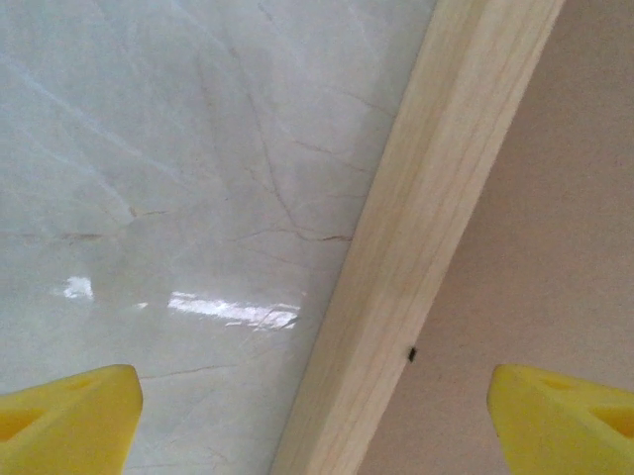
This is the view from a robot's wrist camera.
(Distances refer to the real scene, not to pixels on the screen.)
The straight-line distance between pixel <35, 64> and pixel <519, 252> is 6 inches.
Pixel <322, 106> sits 4 inches from the camera.
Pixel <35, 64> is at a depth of 3 inches.
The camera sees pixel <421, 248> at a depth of 4 inches.
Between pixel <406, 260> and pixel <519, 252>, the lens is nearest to pixel <406, 260>.
